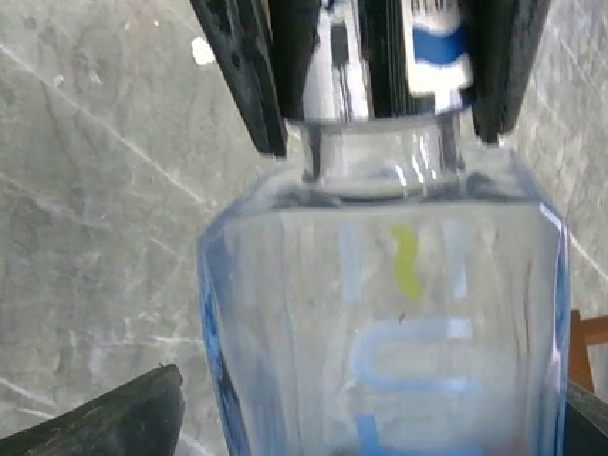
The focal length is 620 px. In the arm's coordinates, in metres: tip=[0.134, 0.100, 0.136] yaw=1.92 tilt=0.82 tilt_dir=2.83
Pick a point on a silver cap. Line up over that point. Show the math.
Silver cap: at (371, 29)
Going straight down, the gripper lands at: (352, 386)
Offset right in the image ≈ -0.019 m (measured in the arm's xy plane; from this camera angle, the point appears right of the landing spot)
Offset up in the image ≈ 0.073 m
Image right, in the arm's axes = (cos(yaw), sin(yaw)) = (cos(1.92), sin(1.92)) = (-0.342, 0.940)
Image up, in the arm's axes = (-sin(yaw), cos(yaw)) = (-0.940, -0.342)
Move = offset right × image right + offset up × image up = -0.019 × (-0.342, 0.940) + 0.073 × (-0.940, -0.342) = (-0.062, -0.043) m
Target = tip + move = (0.134, 0.100) + (-0.062, -0.043) = (0.072, 0.057) m
Length of the move = √((-0.062)² + (-0.043)²) = 0.075 m
Lined up before moving (within 0.02 m)? 0.075 ≥ 0.02, so no
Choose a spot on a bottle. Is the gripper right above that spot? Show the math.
Bottle: at (384, 256)
Going straight down, the gripper lands at: (352, 386)
Offset right in the image ≈ -0.019 m (measured in the arm's xy plane; from this camera angle, the point appears right of the landing spot)
Offset up in the image ≈ 0.040 m
Image right, in the arm's axes = (cos(yaw), sin(yaw)) = (cos(1.92), sin(1.92)) = (-0.342, 0.940)
Image up, in the arm's axes = (-sin(yaw), cos(yaw)) = (-0.940, -0.342)
Move = offset right × image right + offset up × image up = -0.019 × (-0.342, 0.940) + 0.040 × (-0.940, -0.342) = (-0.031, -0.032) m
Target = tip + move = (0.134, 0.100) + (-0.031, -0.032) = (0.103, 0.068) m
Length of the move = √((-0.031)² + (-0.032)²) = 0.045 m
Lined up (within 0.02 m)? 0.045 ≥ 0.02, so no
